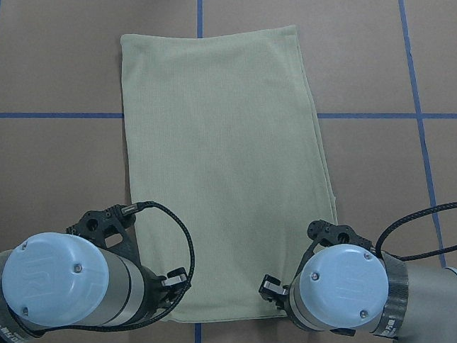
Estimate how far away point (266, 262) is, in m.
0.795
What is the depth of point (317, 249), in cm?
81.5
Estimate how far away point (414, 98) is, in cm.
91.6
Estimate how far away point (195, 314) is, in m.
0.775
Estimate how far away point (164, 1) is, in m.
0.986
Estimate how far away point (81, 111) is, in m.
0.898
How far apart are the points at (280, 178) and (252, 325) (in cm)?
24.9
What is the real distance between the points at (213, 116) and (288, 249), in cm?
26.8
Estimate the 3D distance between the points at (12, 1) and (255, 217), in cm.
64.3
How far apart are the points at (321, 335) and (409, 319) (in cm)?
31.4
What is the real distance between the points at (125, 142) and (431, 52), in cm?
60.5
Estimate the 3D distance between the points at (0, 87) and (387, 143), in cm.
71.4
